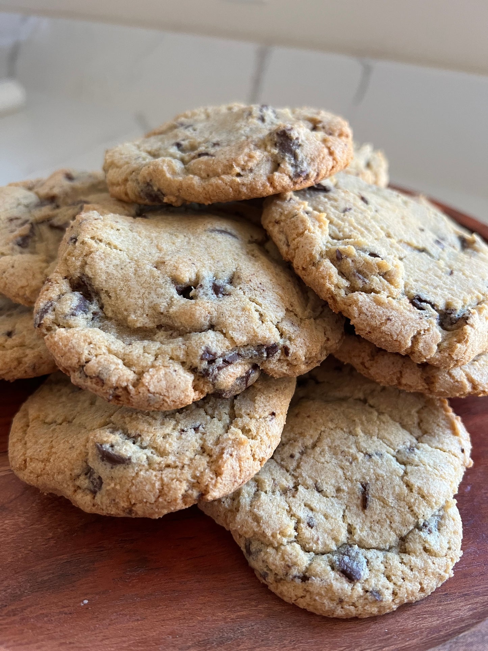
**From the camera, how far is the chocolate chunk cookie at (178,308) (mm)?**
~211 mm

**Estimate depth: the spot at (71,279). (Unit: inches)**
~8.7 in

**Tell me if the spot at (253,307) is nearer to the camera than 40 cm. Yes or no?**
Yes

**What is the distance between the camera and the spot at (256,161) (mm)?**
~227 mm

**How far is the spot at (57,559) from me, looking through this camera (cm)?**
~21.6 cm

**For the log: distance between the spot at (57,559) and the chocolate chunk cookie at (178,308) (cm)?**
~7.6 cm

